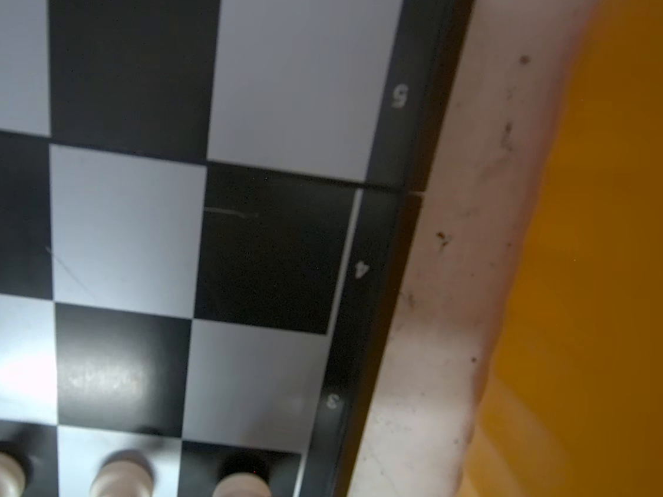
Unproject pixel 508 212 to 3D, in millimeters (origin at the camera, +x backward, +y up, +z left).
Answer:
(-114, 8, -42)

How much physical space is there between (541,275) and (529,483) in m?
0.042

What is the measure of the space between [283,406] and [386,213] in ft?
0.161

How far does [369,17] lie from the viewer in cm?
8.2

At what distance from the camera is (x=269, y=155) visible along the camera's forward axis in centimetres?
8.3

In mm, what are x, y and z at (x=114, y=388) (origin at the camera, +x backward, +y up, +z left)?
(-85, -32, 52)

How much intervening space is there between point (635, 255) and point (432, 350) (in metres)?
0.054

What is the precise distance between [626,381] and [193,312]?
7.8 centimetres

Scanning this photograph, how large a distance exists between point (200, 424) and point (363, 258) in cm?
5.5

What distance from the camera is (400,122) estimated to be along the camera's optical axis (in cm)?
8.7

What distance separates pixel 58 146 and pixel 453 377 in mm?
116

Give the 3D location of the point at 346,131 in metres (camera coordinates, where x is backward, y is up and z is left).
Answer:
(-0.085, 0.021, -0.002)

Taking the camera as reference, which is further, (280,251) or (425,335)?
(425,335)

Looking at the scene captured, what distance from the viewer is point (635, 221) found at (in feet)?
0.253

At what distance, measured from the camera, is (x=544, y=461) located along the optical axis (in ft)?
0.288

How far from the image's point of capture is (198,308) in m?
0.086

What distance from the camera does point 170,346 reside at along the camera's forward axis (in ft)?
0.282

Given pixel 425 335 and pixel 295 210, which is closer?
pixel 295 210

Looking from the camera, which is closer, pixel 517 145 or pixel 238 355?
pixel 238 355

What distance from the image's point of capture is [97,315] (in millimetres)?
81

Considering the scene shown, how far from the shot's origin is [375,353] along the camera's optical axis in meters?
0.098
